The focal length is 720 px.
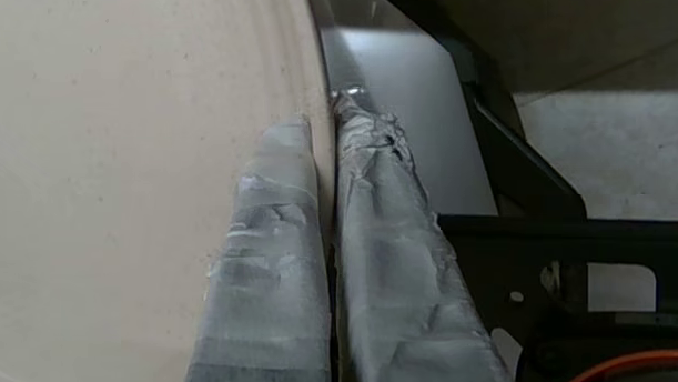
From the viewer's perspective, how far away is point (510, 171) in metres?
0.51

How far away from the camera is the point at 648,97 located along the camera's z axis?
2.179 ft

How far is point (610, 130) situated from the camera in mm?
686

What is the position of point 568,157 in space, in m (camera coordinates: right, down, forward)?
(0.219, -0.033, 0.708)

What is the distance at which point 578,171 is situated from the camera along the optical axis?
2.325 feet

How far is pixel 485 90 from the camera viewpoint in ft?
1.69

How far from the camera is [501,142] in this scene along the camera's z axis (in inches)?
19.89

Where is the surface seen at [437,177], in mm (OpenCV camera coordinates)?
(68, -10, 510)

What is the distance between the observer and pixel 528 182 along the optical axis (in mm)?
507

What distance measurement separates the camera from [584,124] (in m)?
0.69

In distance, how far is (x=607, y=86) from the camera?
2.209ft

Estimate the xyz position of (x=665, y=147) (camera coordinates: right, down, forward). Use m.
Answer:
(0.294, -0.040, 0.674)
